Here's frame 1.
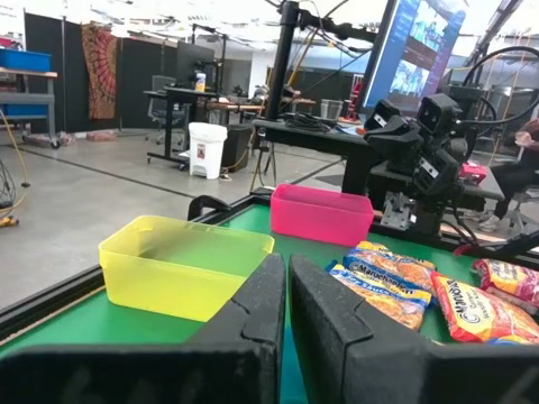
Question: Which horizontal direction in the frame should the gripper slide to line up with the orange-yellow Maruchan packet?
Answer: right

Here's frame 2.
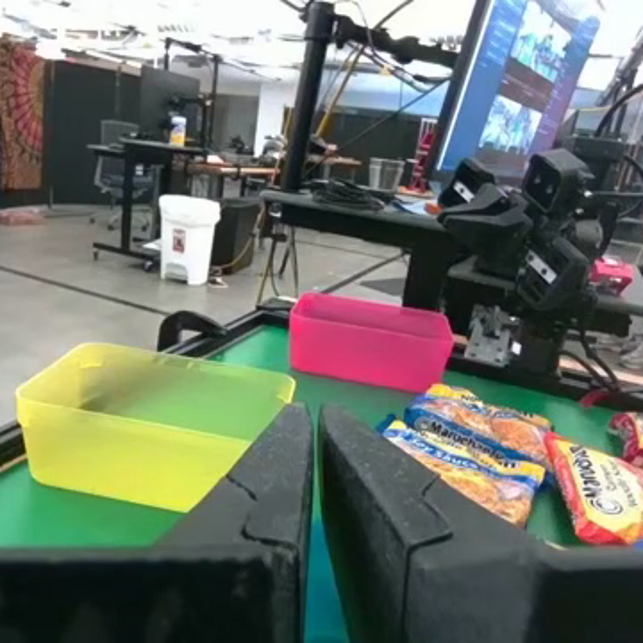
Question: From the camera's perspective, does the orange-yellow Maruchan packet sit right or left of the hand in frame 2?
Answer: right

